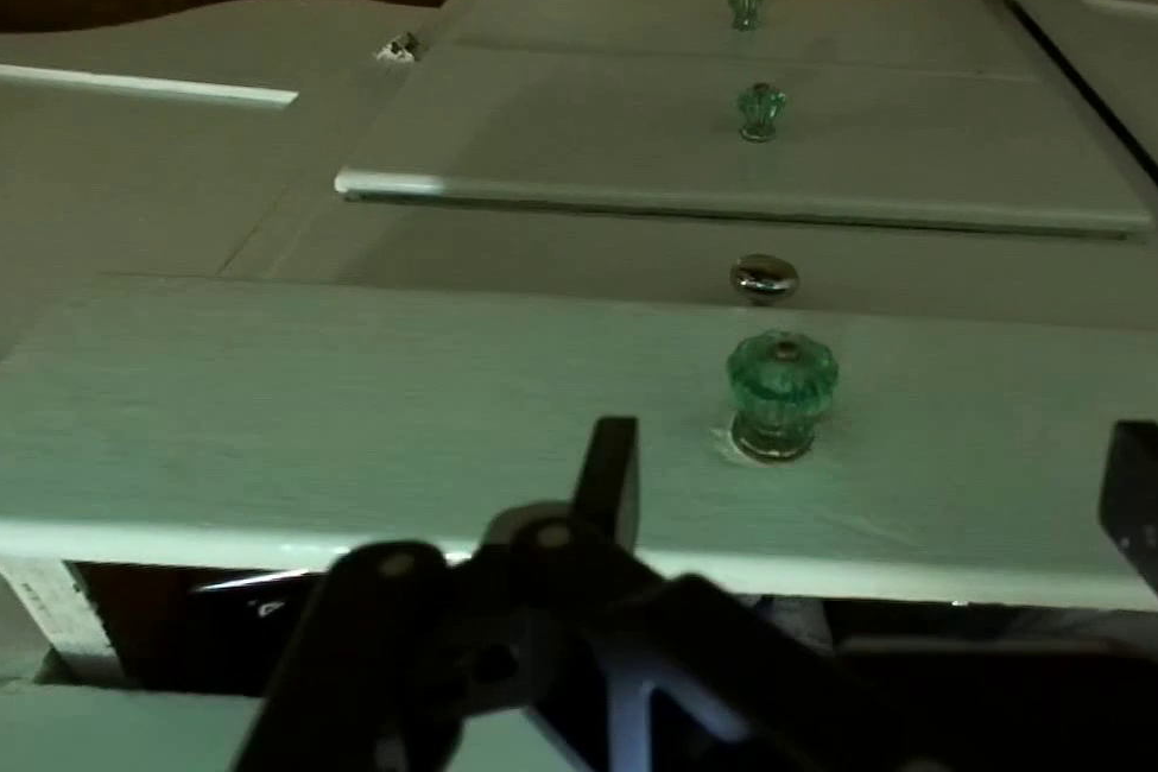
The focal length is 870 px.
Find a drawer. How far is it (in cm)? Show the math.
Pixel: (601, 7)
Endpoints: (477, 0), (1000, 30)
Size in the image = √((1000 - 477)² + (30 - 0)²) = 524 px
Real size ≈ 44.0 cm
Distance from the camera = focal length × real size / size in the image = 870 × 44.0 / 524 = 73.1 cm
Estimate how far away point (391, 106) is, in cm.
54.3
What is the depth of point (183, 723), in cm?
24.7
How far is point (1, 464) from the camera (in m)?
0.225
